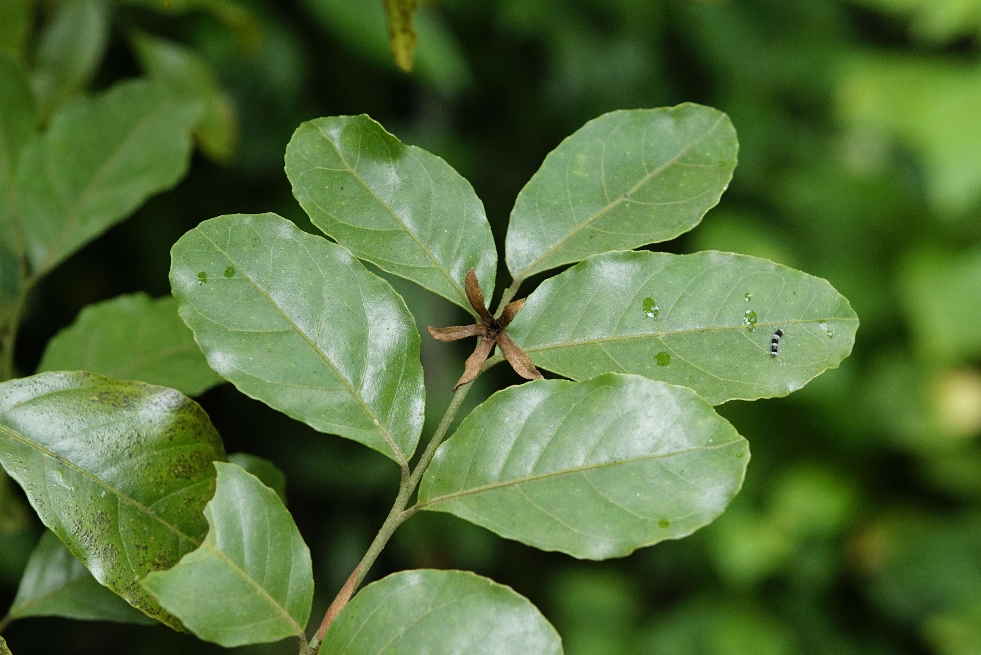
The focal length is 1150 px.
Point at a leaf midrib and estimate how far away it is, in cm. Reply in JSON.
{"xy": [563, 472], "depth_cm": 22.0}
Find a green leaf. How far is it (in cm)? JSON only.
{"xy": [687, 322], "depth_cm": 23.5}
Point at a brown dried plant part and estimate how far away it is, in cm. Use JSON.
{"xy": [488, 335], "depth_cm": 24.5}
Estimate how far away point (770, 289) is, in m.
0.236
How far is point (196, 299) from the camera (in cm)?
22.8
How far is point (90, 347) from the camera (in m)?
0.295
